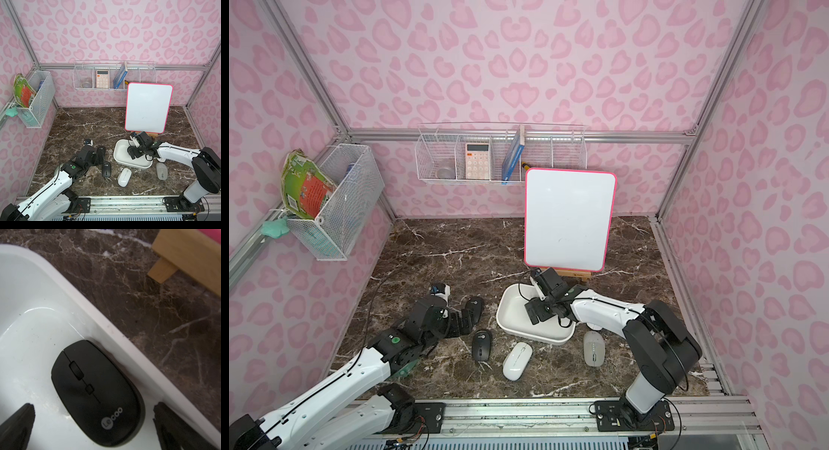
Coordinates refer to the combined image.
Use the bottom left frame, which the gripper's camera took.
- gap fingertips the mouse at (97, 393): 1.3 centimeters
